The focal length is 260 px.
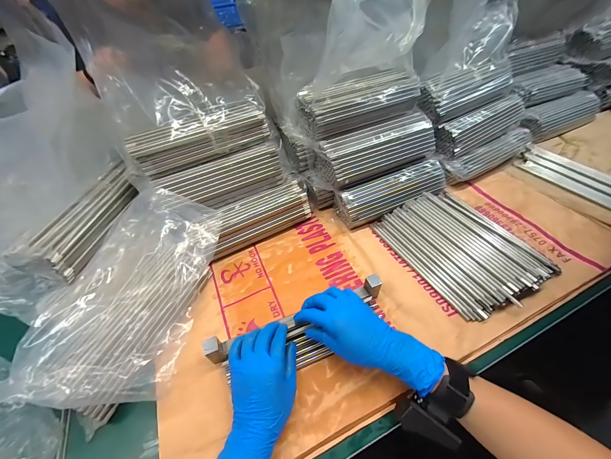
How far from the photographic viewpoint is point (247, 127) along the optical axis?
49.2 centimetres

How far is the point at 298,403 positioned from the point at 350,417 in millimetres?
68

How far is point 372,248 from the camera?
0.51 m

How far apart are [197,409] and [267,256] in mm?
254

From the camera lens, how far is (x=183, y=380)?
1.158ft

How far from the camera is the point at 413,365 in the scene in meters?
0.30

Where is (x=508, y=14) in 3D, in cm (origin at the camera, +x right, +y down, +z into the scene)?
(44.7, -47.4, 57.6)

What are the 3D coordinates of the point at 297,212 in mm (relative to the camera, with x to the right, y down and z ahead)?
(-16, -36, 542)

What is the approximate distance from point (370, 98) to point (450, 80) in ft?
0.71

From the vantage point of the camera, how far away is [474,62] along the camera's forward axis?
0.58m

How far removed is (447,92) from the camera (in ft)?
1.81

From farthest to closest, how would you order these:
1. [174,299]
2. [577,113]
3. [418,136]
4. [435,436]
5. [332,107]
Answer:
1. [577,113]
2. [418,136]
3. [332,107]
4. [174,299]
5. [435,436]

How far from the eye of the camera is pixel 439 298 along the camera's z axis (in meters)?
0.43

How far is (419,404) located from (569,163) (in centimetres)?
66.0

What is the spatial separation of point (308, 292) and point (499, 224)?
0.41 meters

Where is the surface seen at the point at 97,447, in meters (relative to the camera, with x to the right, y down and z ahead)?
(-0.260, 0.273, 0.327)

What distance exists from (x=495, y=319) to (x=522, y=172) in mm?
430

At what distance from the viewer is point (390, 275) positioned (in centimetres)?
46.1

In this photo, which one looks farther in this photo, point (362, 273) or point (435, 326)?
point (362, 273)

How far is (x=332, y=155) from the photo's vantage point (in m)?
0.48

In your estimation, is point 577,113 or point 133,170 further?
point 577,113

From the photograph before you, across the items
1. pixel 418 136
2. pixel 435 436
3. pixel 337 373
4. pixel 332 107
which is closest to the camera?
pixel 435 436

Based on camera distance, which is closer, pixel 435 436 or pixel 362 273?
pixel 435 436
